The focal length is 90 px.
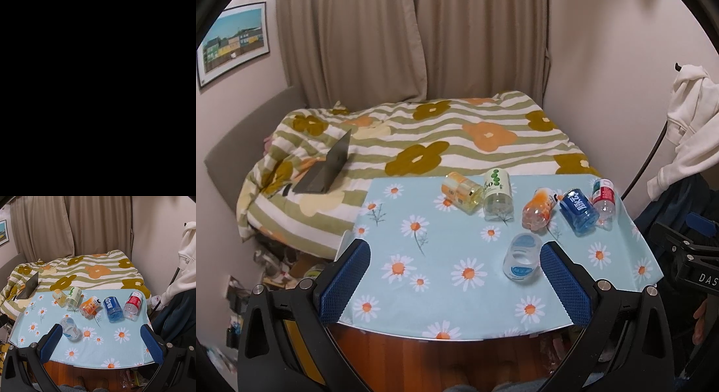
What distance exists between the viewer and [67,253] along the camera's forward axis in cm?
144.9

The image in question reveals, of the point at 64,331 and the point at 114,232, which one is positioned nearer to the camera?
the point at 64,331

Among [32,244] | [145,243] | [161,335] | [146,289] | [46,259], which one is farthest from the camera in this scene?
[46,259]

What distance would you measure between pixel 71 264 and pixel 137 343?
1250 mm

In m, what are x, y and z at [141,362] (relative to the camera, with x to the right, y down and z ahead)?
(0.151, 0.236, 0.226)

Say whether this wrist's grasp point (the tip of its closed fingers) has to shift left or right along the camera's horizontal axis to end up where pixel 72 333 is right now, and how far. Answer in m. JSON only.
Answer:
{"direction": "left", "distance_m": 0.093}

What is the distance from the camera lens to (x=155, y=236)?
674mm

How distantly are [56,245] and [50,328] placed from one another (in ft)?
4.977

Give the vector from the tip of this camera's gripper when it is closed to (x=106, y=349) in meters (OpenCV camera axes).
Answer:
(0.023, 0.153, 0.161)

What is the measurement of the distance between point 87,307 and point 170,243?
792 mm

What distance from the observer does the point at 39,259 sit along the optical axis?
1.563m

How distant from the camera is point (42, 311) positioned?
1.426ft

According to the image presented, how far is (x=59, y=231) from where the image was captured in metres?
1.174

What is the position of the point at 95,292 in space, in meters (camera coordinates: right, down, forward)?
(-0.016, -0.007, 0.511)

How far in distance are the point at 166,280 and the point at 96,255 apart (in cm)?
110.0

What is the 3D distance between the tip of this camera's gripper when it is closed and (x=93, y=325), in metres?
0.255

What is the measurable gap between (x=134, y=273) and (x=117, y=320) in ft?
2.214

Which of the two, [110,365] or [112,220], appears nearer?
[110,365]

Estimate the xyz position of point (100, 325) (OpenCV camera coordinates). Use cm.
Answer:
(1.0, 12.8, 36.5)

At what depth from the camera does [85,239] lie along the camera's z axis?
1.380 m

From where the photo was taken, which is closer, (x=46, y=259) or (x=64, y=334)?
(x=64, y=334)

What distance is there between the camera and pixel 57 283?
0.944 metres

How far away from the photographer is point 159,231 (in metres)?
0.577

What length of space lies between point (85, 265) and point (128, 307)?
87.4cm

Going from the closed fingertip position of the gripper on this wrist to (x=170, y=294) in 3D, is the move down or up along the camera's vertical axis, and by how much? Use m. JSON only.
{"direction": "up", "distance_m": 0.044}

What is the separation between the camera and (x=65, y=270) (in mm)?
1153

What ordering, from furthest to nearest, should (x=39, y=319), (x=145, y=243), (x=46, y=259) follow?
1. (x=46, y=259)
2. (x=145, y=243)
3. (x=39, y=319)
